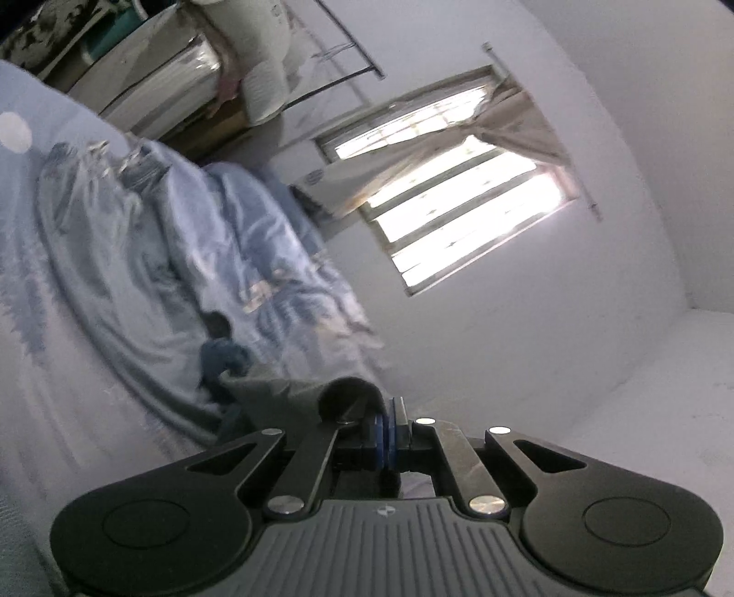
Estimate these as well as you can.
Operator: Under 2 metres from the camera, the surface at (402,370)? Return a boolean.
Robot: true
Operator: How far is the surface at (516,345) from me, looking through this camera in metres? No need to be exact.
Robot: 1.7 metres
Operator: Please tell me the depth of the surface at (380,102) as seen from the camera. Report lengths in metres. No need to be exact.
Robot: 1.5 metres
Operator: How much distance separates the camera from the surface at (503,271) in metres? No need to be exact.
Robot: 1.7 metres
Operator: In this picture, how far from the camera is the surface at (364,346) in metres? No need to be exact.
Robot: 1.4 metres
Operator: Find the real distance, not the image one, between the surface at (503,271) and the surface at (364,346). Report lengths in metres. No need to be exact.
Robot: 0.8 metres
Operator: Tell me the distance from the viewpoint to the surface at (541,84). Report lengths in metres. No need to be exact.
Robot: 1.6 metres
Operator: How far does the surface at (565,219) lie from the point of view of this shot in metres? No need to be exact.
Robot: 1.7 metres
